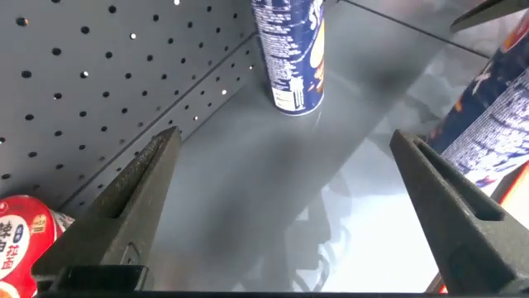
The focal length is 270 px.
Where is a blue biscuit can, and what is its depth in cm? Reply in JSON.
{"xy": [289, 19], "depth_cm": 20.4}
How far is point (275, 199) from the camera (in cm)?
28.1
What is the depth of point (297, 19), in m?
0.205
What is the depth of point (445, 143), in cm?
20.7
